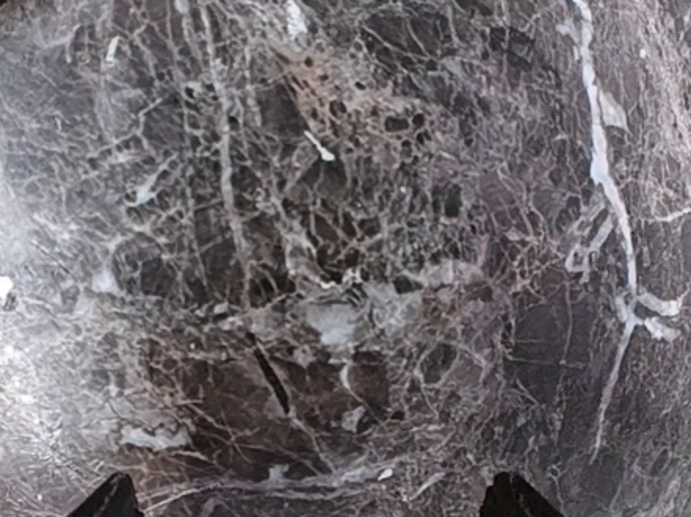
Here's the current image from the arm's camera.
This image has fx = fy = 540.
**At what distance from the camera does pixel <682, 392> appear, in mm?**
158 millimetres

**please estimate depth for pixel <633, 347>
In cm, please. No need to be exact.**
15 centimetres

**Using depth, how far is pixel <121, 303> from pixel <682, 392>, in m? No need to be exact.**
0.18 metres

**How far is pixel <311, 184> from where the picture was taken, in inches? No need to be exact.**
5 inches

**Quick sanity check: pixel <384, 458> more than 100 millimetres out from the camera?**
yes

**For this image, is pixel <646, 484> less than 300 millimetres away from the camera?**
yes

